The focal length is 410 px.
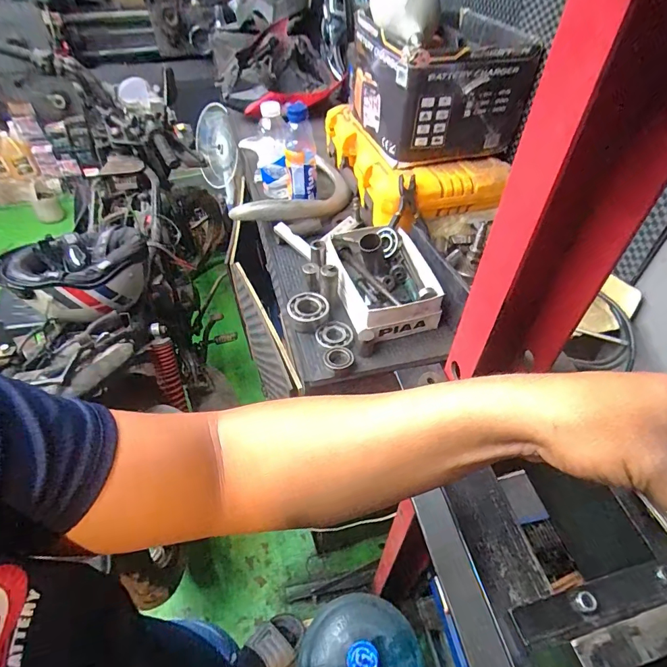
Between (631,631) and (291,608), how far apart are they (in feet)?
3.87

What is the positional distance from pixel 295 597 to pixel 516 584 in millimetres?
1084

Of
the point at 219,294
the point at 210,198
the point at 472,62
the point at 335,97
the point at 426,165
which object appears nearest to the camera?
the point at 472,62

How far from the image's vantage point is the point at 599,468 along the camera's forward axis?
0.23 m

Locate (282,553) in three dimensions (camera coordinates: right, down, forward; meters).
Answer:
(-0.159, 0.690, 1.294)

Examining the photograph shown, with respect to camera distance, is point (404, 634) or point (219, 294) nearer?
point (404, 634)

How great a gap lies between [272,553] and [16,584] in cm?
124.0

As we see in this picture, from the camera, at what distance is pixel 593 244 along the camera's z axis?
1.024 feet

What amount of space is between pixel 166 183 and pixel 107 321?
91.8 centimetres

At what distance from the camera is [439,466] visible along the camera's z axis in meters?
0.27

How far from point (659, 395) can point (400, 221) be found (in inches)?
23.49

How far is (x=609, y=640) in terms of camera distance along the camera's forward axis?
0.23 meters

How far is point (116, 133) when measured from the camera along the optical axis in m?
1.30

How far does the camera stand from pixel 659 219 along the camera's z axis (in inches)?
23.58

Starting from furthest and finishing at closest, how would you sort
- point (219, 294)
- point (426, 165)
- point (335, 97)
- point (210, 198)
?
point (219, 294) > point (210, 198) > point (335, 97) > point (426, 165)

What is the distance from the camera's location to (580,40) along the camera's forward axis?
0.23m

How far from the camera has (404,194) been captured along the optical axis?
752 mm

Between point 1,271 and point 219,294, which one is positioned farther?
point 219,294

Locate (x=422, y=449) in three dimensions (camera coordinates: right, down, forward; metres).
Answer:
(0.058, 0.076, 0.268)

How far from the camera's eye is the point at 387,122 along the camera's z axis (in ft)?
2.61

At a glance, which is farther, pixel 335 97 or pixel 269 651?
pixel 335 97

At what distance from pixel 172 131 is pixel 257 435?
1257 mm

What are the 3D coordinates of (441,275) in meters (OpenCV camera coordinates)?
(0.189, -0.102, 0.727)
